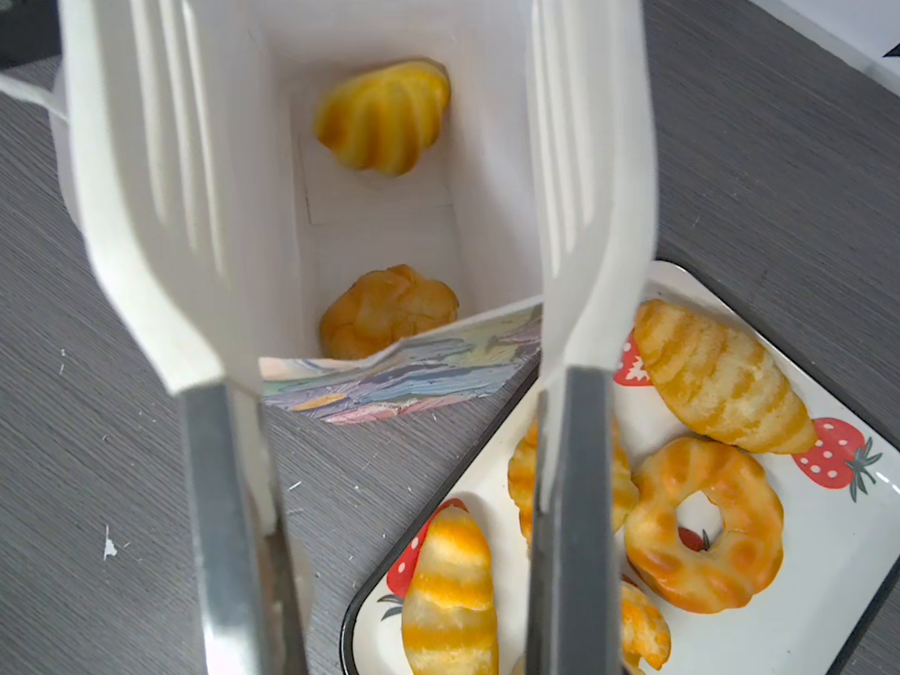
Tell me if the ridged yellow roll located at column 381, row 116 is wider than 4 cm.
yes
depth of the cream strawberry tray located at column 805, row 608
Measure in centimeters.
37.4 cm
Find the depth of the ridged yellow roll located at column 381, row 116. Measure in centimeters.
33.4 cm
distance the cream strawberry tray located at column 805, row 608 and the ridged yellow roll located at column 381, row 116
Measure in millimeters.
416 mm
